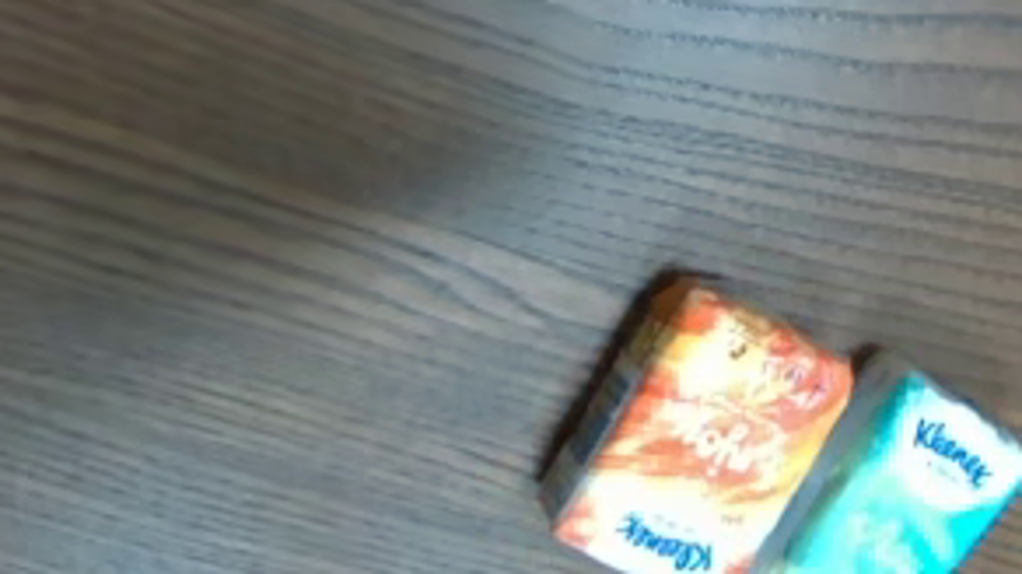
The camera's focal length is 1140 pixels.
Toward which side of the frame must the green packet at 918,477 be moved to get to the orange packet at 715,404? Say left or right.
left
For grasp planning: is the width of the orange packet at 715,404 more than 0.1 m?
no
